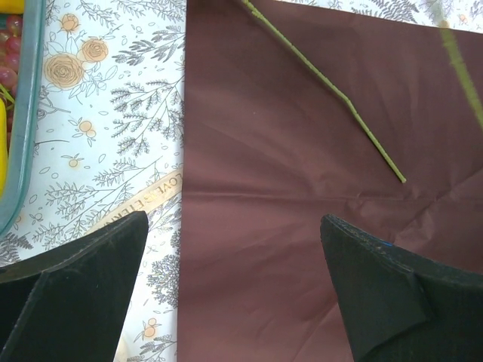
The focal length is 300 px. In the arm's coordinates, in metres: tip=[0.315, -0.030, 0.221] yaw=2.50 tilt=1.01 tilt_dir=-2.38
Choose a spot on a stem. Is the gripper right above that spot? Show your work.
Stem: pixel (257, 14)
Where the gripper would land: (192, 217)
Offset right in the image ≈ 0.076 m
Offset up in the image ≈ 0.257 m
Image right, in the arm's axes = (cos(yaw), sin(yaw)) = (cos(2.50), sin(2.50)) = (-0.801, 0.598)
Image up, in the arm's axes = (-sin(yaw), cos(yaw)) = (-0.598, -0.801)
Move = offset right * image right + offset up * image up = 0.076 * (-0.801, 0.598) + 0.257 * (-0.598, -0.801) = (-0.215, -0.160) m
New position = tip + move = (0.315, -0.030) + (-0.215, -0.160) = (0.100, -0.190) m
Length of the move = sqrt((-0.215)^2 + (-0.160)^2) = 0.268 m
Lined up (within 0.02 m)? 0.268 >= 0.02, so no
